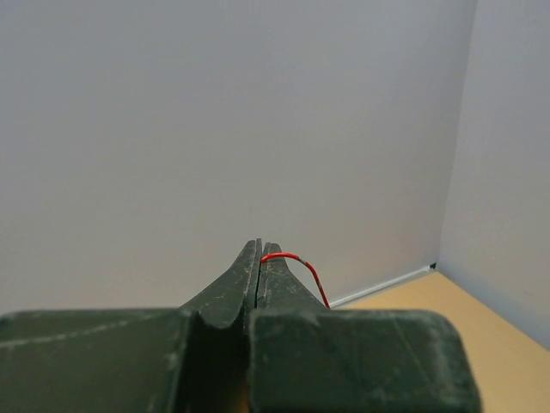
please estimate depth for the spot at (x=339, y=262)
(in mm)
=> Around 845 millimeters.
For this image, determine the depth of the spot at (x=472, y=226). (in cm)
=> Its depth is about 84.6 centimeters.
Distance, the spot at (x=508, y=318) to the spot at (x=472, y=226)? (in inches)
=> Approximately 9.2 inches.
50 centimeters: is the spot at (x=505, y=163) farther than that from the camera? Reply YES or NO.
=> YES
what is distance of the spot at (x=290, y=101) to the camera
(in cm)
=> Looks like 62.0 centimeters.
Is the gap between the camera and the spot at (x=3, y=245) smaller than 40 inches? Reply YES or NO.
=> YES
